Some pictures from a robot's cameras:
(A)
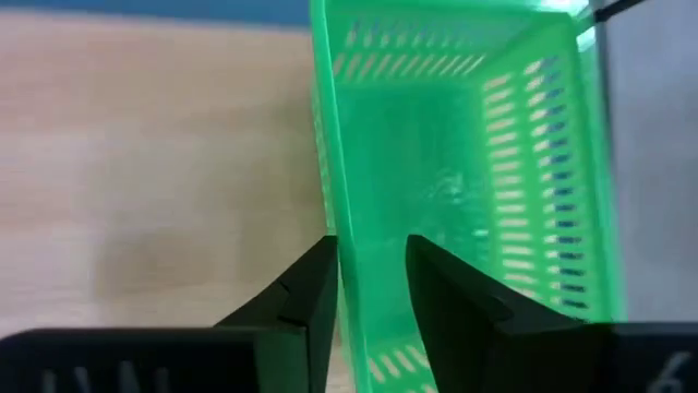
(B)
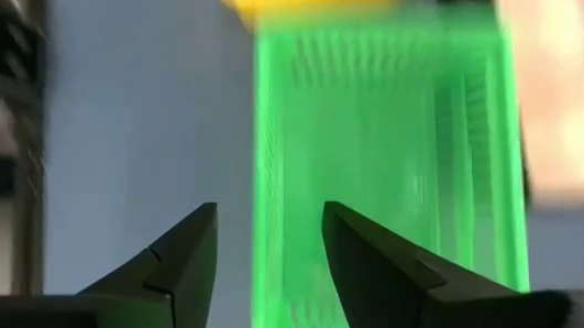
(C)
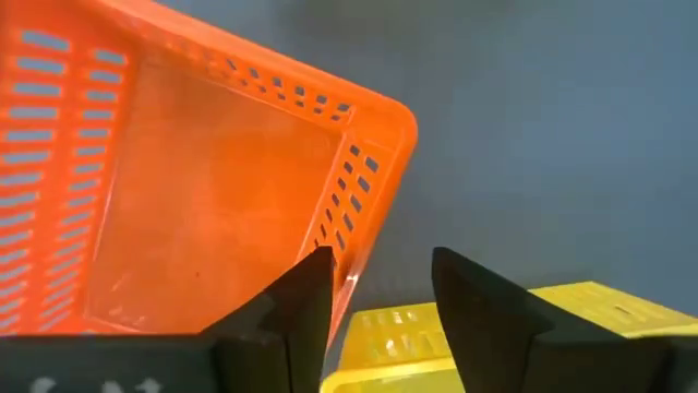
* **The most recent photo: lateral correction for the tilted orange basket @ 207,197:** left
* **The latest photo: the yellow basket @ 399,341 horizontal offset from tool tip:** right: 0.8 cm
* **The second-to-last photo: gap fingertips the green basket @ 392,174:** 11.8 cm
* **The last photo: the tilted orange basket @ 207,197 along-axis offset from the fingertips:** 4.3 cm
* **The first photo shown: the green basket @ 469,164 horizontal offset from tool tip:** right: 5.3 cm
